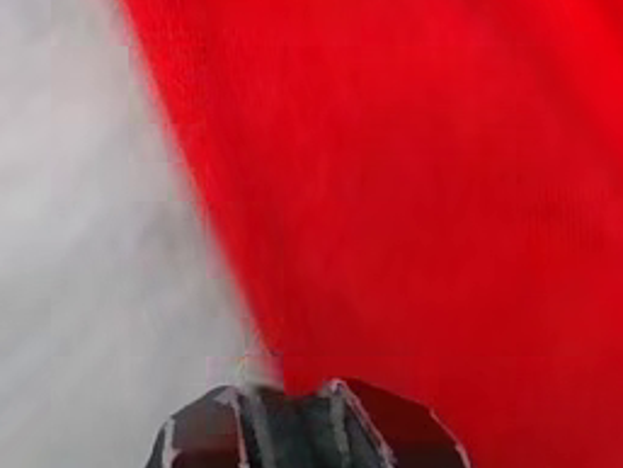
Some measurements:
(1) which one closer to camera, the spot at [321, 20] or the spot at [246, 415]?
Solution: spot at [246, 415]
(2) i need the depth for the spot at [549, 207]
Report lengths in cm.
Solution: 11.2
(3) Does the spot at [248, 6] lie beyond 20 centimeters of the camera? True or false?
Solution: False
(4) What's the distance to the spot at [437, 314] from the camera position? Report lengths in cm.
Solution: 10.6
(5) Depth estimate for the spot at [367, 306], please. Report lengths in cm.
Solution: 10.5
